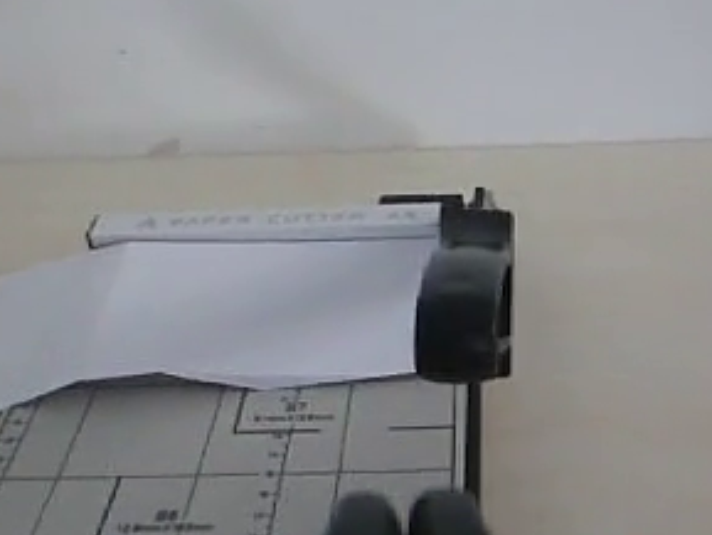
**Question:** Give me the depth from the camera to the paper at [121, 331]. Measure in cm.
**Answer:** 50.9 cm.

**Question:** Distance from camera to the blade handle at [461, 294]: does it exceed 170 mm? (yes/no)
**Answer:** Yes.

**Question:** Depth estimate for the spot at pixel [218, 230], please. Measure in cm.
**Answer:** 56.9 cm.

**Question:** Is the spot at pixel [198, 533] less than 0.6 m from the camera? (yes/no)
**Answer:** Yes.

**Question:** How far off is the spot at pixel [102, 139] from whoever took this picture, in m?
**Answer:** 0.737 m.

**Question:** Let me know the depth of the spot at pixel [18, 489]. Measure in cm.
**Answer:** 44.5 cm.

